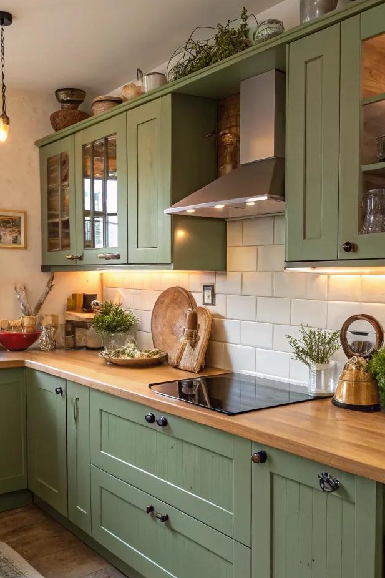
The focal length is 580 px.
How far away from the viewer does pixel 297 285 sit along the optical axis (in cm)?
254

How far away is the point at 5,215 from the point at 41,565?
7.24ft

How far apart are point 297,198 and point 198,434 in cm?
92

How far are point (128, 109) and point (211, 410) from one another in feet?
5.86

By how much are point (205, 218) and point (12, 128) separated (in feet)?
5.80

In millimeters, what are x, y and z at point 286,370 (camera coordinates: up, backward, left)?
(-371, -2601, -426)

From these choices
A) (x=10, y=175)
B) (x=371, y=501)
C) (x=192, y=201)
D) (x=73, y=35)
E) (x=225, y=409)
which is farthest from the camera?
(x=10, y=175)

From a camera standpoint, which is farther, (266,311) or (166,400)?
(266,311)

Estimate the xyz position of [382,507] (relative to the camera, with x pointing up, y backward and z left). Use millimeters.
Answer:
(-563, -1471, -490)

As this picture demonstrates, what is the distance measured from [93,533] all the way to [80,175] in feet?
6.74

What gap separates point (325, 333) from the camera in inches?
94.6

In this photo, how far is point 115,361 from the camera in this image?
3018 mm

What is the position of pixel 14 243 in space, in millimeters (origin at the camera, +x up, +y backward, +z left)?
(302, -3873, 1203)

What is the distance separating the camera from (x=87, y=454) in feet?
9.11

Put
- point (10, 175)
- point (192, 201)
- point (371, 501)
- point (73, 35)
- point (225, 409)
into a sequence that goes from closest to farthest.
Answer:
1. point (371, 501)
2. point (225, 409)
3. point (192, 201)
4. point (73, 35)
5. point (10, 175)

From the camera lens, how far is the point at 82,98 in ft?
12.7

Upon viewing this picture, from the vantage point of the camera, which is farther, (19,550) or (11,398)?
(11,398)

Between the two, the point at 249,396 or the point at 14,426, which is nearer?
the point at 249,396

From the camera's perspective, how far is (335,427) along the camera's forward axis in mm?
1802

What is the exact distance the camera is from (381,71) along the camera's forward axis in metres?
1.86

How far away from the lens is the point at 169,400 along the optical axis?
87.5 inches

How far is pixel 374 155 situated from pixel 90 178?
199 cm

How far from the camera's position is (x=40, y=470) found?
10.7 ft
